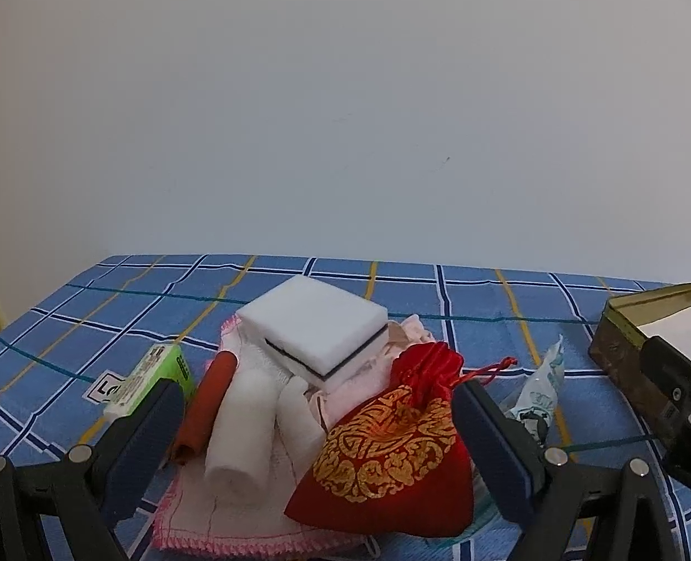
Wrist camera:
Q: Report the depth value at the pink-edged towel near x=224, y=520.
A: 12.7 centimeters
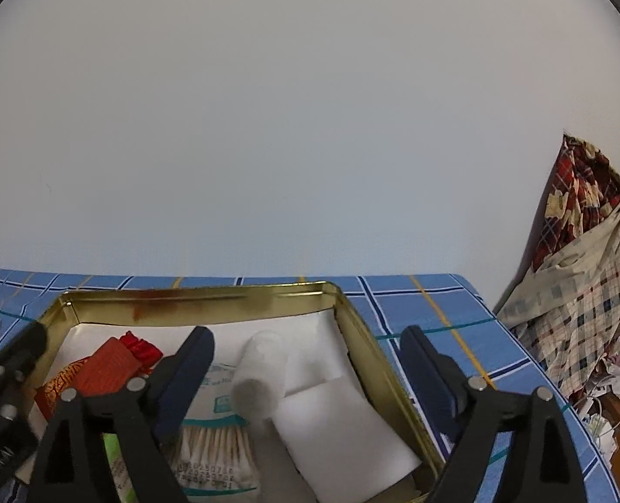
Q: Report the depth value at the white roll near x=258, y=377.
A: 13.7 centimeters
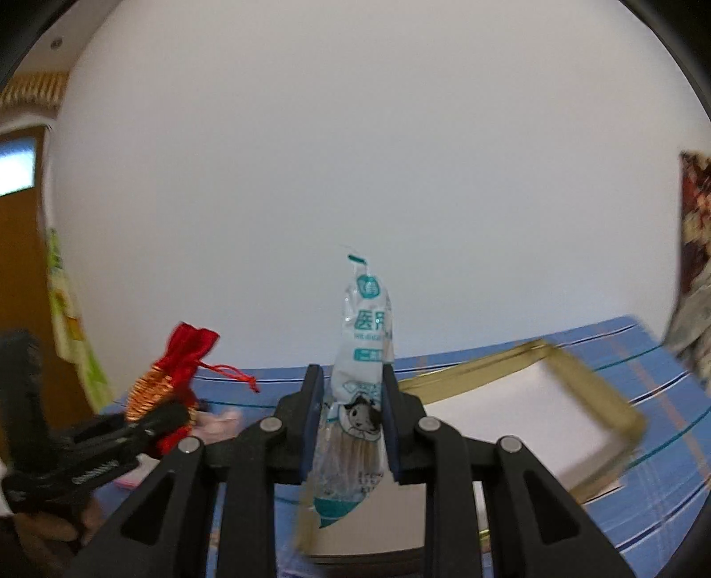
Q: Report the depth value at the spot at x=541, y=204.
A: 31.7 centimeters
